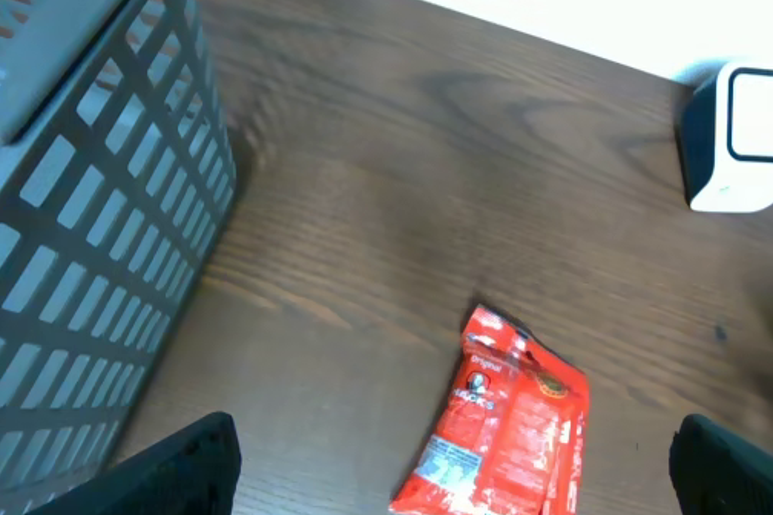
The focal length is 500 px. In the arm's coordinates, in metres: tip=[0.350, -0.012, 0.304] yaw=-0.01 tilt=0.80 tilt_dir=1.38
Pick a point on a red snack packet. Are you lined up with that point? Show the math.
Red snack packet: pixel (490, 488)
Spot straight below the gripper: (376, 436)
Offset right in the picture ≈ 0.082 m
Offset up in the picture ≈ -0.035 m
Picture right, in the arm's axes = (cos(yaw), sin(yaw)) = (cos(-0.01), sin(-0.01)) = (1.000, -0.010)
Picture up, in the arm's axes = (-sin(yaw), cos(yaw)) = (0.010, 1.000)
Move = offset right · picture right + offset up · picture up = 0.082 · (1.000, -0.010) + (-0.035) · (0.010, 1.000) = (0.082, -0.036) m
Goal = tip + move = (0.350, -0.012) + (0.082, -0.036) = (0.432, -0.048) m
Distance to move = √(0.082² + (-0.036)²) = 0.090 m
Lined up (within 0.02 m)? 0.090 ≥ 0.02, so no
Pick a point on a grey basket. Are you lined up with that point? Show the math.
Grey basket: pixel (98, 173)
Spot straight below the gripper: (376, 436)
Offset right in the picture ≈ -0.127 m
Offset up in the picture ≈ 0.101 m
Picture right, in the arm's axes = (cos(yaw), sin(yaw)) = (cos(-0.01), sin(-0.01)) = (1.000, -0.010)
Picture up, in the arm's axes = (-sin(yaw), cos(yaw)) = (0.010, 1.000)
Move = offset right · picture right + offset up · picture up = -0.127 · (1.000, -0.010) + 0.101 · (0.010, 1.000) = (-0.126, 0.102) m
Goal = tip + move = (0.350, -0.012) + (-0.126, 0.102) = (0.224, 0.090) m
Distance to move = √((-0.126)² + 0.102²) = 0.162 m
Lined up (within 0.02 m)? 0.162 ≥ 0.02, so no
